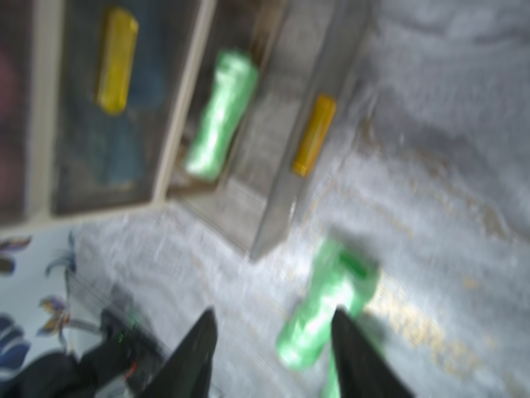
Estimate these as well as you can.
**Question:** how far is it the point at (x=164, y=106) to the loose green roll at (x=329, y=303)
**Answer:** 7.4 inches.

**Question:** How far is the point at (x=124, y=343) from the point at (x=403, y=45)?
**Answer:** 22.2 inches.

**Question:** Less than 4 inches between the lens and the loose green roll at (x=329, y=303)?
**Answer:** No.

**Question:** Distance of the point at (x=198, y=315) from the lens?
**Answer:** 12.7 inches.

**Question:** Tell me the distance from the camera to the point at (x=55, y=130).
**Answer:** 4.9 inches.

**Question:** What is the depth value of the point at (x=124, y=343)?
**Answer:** 16.6 inches.

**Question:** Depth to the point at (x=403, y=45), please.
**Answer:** 6.1 inches.

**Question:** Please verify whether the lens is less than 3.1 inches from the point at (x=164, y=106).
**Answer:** No.

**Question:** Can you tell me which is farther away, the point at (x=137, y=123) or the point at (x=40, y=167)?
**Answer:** The point at (x=137, y=123).

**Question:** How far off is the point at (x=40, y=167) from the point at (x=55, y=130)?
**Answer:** 0.8 inches.

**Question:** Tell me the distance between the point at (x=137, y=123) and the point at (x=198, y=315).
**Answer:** 10.2 inches.

